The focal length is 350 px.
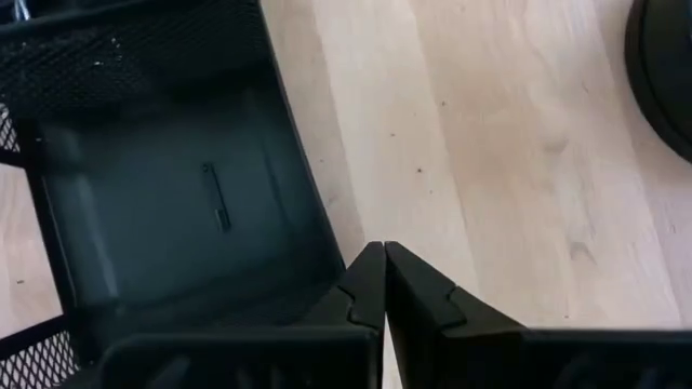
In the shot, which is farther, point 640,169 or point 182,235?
point 640,169

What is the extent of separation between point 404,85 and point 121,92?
0.400ft

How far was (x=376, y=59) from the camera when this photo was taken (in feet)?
0.525

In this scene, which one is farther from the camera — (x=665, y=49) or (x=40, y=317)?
(x=665, y=49)

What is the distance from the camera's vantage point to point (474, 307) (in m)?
0.064

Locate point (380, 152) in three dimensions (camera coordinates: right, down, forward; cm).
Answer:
(1.5, -1.9, 15.6)

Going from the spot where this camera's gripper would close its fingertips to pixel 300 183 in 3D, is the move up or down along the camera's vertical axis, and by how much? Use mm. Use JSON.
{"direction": "up", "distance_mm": 24}

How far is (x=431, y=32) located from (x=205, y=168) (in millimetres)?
121

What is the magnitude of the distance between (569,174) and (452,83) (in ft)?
0.231

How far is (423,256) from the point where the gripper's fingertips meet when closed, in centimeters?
5.0

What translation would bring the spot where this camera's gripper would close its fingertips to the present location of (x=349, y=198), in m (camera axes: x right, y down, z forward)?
(-0.009, -0.017, 0.043)

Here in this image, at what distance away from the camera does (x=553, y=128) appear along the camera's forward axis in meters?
0.166

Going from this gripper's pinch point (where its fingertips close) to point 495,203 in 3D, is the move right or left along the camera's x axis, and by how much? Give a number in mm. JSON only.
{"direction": "right", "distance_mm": 57}

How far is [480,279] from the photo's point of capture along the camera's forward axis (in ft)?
0.507

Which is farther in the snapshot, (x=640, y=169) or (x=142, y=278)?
(x=640, y=169)

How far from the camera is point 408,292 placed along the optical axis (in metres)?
0.073

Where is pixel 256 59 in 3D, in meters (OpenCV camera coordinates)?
(-0.040, -0.060, 0.155)

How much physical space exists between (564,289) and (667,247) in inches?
2.27

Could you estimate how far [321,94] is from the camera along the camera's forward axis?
0.511 ft

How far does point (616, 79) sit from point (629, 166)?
0.044 meters

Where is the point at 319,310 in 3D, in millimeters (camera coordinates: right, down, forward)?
(-5, 21, 65)

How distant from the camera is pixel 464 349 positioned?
0.155ft

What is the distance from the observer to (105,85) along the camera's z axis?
140 mm

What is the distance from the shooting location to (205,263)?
14.4 centimetres
